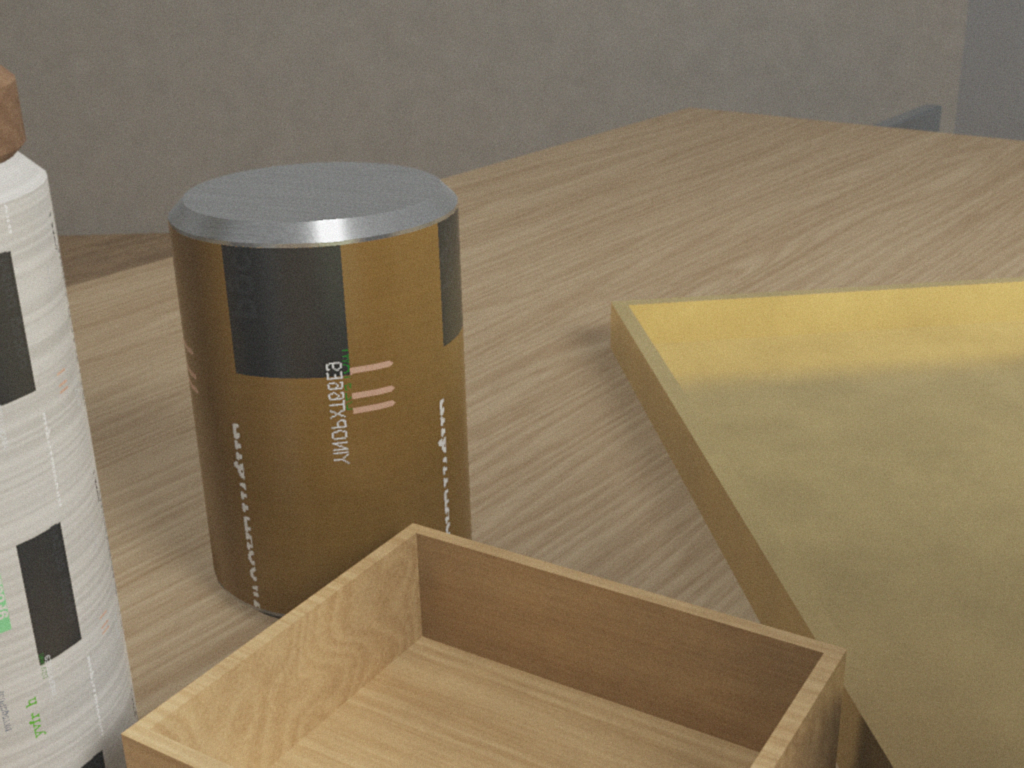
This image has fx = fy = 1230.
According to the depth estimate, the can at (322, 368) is 29.6 centimetres from the camera.
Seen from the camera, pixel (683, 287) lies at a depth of 59.0 centimetres.
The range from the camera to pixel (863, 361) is 48.7 centimetres.
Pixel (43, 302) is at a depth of 22.3 centimetres.
